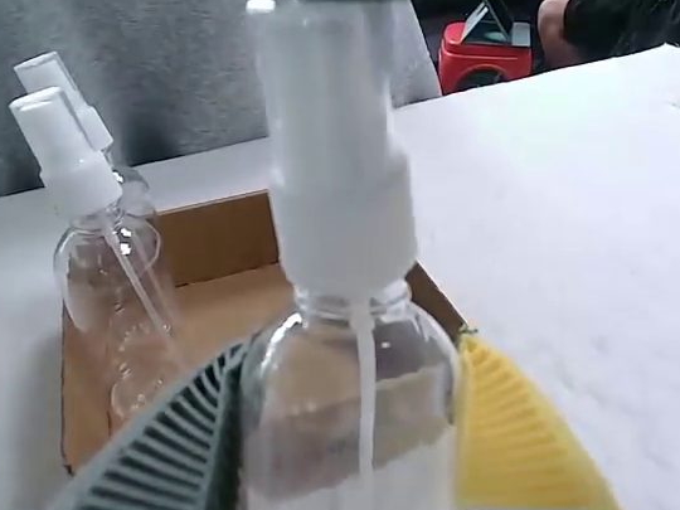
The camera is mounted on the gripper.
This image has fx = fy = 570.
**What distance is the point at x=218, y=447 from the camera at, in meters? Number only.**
0.091

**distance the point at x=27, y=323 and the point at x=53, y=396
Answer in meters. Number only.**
0.063

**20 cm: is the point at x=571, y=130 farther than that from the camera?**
yes

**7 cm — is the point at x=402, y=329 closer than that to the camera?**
no

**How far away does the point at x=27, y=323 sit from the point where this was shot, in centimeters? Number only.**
31.6

